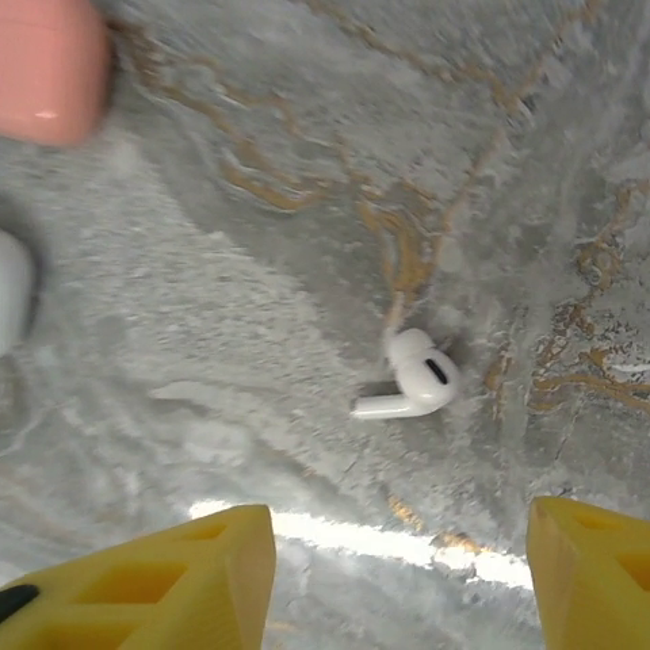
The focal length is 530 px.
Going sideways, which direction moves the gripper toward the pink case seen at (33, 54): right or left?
left
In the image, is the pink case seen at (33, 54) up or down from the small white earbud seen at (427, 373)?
up
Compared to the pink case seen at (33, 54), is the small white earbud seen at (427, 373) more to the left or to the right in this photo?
right
